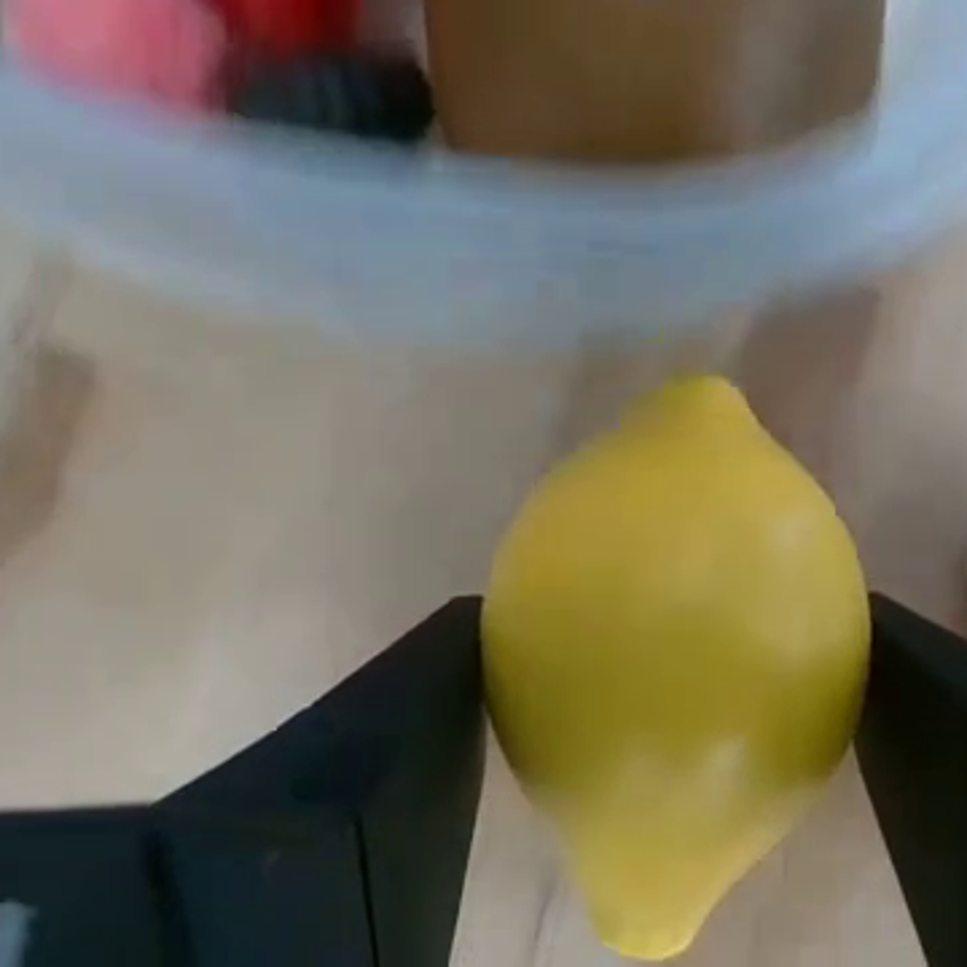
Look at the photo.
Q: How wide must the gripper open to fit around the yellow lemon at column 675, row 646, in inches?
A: 1.6 inches
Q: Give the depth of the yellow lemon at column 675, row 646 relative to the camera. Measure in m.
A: 0.080 metres
